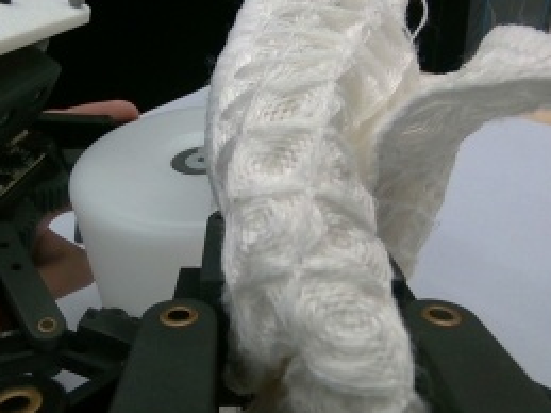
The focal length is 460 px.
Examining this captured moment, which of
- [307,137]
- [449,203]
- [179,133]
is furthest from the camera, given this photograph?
[449,203]

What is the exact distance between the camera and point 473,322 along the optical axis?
75mm

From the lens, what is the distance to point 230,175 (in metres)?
0.078

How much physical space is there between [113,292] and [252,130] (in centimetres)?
8.6

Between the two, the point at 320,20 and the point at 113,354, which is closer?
the point at 320,20

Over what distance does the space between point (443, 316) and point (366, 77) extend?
4.5 cm

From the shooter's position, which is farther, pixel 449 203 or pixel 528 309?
pixel 449 203

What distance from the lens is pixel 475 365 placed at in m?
0.065

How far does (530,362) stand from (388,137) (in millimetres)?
192

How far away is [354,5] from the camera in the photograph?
9.4cm

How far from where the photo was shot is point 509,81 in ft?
0.289

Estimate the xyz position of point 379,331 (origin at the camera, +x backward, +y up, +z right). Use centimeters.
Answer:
(-6.4, -1.7, 1.4)

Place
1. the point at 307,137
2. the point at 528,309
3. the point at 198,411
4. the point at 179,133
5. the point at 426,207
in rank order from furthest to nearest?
the point at 528,309 → the point at 179,133 → the point at 426,207 → the point at 307,137 → the point at 198,411

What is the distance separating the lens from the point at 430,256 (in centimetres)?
29.5

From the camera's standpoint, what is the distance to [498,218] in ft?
1.041

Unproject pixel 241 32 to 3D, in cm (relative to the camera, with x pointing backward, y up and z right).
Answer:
(-9.2, 3.4, -0.7)

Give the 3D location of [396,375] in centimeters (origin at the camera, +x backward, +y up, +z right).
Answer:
(-6.2, -2.3, 1.6)

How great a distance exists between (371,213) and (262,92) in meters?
0.028

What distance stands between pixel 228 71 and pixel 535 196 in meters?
0.309

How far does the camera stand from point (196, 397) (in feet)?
0.188

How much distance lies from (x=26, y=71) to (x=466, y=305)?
240mm

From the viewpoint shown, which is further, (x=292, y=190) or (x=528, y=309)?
(x=528, y=309)

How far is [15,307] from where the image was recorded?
0.398 feet
